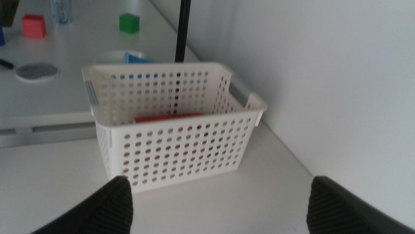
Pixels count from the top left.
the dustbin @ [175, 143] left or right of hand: Left.
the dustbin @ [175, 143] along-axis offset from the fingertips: 11.7in.
